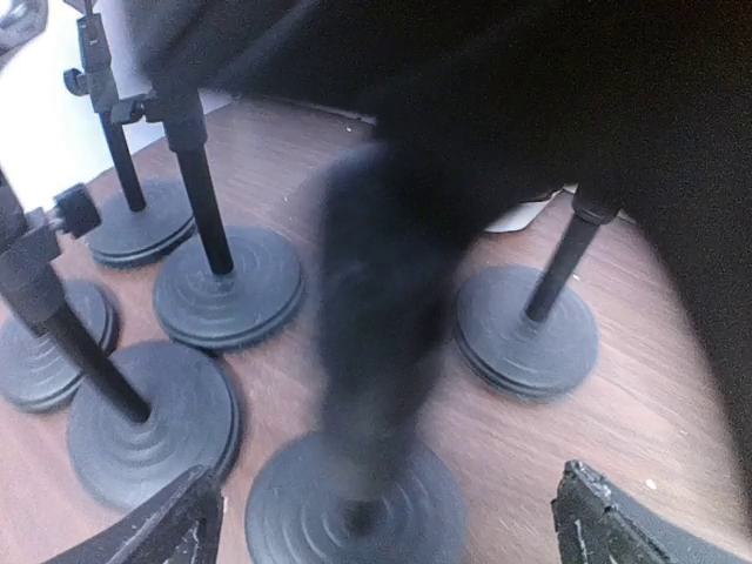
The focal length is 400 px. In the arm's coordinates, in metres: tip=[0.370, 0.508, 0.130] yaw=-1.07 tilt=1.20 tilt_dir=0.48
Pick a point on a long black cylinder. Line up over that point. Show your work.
Long black cylinder: at (66, 329)
Spot straight below the gripper: (378, 540)
Gap right in the image ≈ -0.125 m
Gap up in the image ≈ 0.047 m
Image right, in the arm's axes = (cos(yaw), sin(yaw)) = (cos(-1.07), sin(-1.07)) = (0.480, -0.877)
Image up, in the arm's axes = (-sin(yaw), cos(yaw)) = (0.877, 0.480)
Move = gap right * image right + gap up * image up = -0.125 * (0.480, -0.877) + 0.047 * (0.877, 0.480) = (-0.019, 0.132) m
New position = tip + move = (0.370, 0.508) + (-0.019, 0.132) = (0.351, 0.640) m
Length of the move = sqrt((-0.019)^2 + 0.132^2) = 0.133 m
Lined up before the move (within 0.02 m)? 0.133 >= 0.02, so no
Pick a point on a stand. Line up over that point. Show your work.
Stand: at (147, 220)
Spot straight below the gripper: (378, 540)
Gap right in the image ≈ -0.197 m
Gap up in the image ≈ 0.219 m
Image right, in the arm's axes = (cos(yaw), sin(yaw)) = (cos(-1.07), sin(-1.07)) = (0.480, -0.877)
Image up, in the arm's axes = (-sin(yaw), cos(yaw)) = (0.877, 0.480)
Move = gap right * image right + gap up * image up = -0.197 * (0.480, -0.877) + 0.219 * (0.877, 0.480) = (0.098, 0.278) m
New position = tip + move = (0.370, 0.508) + (0.098, 0.278) = (0.468, 0.786) m
Length of the move = sqrt(0.098^2 + 0.278^2) = 0.295 m
Lined up before the move (within 0.02 m)? 0.295 >= 0.02, so no
